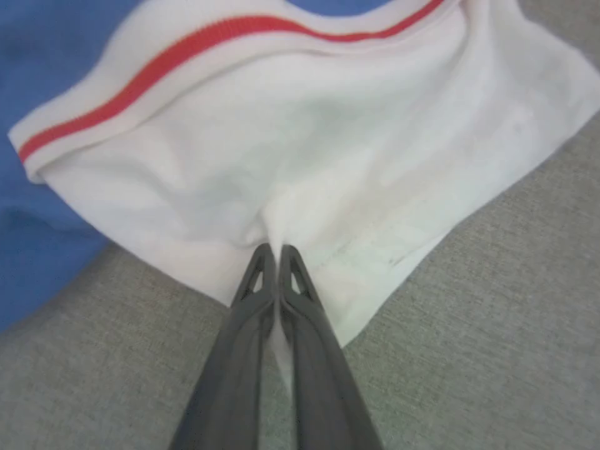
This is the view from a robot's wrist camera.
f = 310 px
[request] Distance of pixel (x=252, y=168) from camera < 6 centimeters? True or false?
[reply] false
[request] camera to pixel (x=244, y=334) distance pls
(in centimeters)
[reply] Around 6.9 centimeters.
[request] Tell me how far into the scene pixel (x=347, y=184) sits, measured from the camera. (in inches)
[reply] Approximately 4.4 inches.
